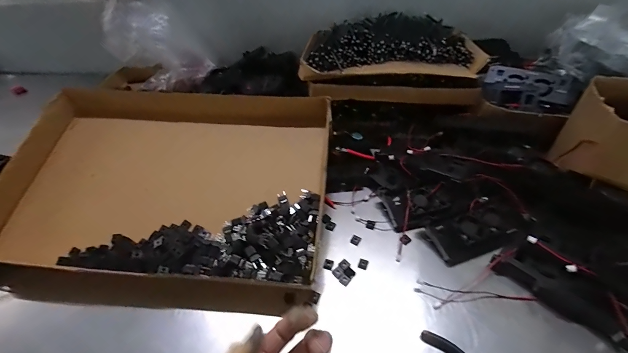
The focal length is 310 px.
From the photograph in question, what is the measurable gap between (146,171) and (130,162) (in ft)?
0.108

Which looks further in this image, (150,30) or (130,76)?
(130,76)

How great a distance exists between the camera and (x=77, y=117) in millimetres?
613

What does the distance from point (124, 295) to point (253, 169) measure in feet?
1.361

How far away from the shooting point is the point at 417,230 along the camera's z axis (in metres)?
0.467

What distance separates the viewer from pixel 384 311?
0.393m

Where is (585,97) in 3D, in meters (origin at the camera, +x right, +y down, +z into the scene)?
(0.420, -0.123, 0.473)

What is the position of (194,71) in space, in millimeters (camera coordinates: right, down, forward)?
(-286, -251, 732)

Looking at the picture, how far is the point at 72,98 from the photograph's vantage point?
587mm

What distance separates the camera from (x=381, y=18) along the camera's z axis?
0.614m

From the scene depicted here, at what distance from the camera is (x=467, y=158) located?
493 mm

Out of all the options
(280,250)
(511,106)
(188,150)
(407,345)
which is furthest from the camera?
(188,150)

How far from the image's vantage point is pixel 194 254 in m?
0.451

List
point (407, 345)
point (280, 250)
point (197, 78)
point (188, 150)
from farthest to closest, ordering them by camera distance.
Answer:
point (197, 78), point (188, 150), point (280, 250), point (407, 345)

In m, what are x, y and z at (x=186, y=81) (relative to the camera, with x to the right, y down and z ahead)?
(-0.311, -0.231, 0.744)

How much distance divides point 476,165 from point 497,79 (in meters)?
0.217

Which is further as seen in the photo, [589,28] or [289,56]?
[289,56]

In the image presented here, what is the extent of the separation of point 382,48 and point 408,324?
17.90 inches

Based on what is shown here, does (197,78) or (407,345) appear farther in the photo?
(197,78)

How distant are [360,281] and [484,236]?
0.188 m

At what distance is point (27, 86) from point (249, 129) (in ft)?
3.124

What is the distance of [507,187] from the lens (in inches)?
18.36

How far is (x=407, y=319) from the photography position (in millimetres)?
384
